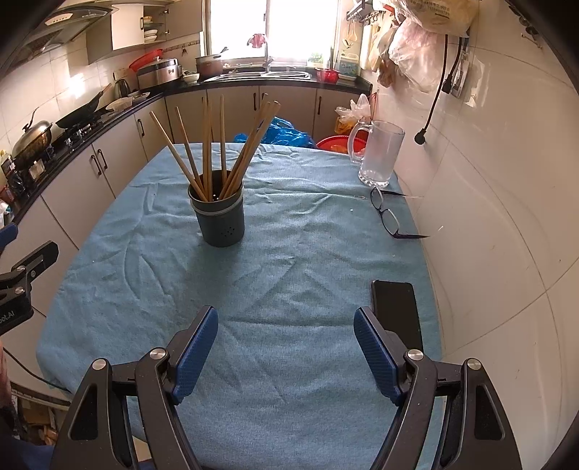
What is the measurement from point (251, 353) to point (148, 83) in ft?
5.869

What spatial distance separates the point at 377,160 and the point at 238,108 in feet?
4.011

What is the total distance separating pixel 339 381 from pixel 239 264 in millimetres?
223

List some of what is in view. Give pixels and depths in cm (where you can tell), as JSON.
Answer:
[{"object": "black phone", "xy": [396, 307], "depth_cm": 29.3}, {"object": "white wall", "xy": [489, 217]}, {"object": "dark round utensil holder", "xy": [221, 219], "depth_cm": 30.5}, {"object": "blue tablecloth", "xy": [282, 275], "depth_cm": 33.1}, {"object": "glass mug", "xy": [378, 154]}]

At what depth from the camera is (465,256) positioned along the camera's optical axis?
0.373 meters

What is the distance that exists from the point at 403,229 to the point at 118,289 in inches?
21.27

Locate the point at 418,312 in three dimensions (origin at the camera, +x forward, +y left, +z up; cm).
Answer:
(29.3, -20.7, -9.8)

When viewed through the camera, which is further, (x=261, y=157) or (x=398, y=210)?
(x=261, y=157)

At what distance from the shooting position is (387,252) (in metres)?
0.366

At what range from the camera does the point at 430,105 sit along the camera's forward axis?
1.546 feet

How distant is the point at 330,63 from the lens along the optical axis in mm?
1237

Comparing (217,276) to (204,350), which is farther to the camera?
(217,276)

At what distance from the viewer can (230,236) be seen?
343 millimetres

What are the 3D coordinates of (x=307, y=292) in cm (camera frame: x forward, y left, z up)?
(31.4, -3.1, -6.1)

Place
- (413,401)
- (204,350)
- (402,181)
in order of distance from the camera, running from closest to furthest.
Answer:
(413,401) < (204,350) < (402,181)

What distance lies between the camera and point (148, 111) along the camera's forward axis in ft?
3.474

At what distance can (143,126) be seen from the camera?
105.6 centimetres

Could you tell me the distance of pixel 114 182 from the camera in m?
0.957
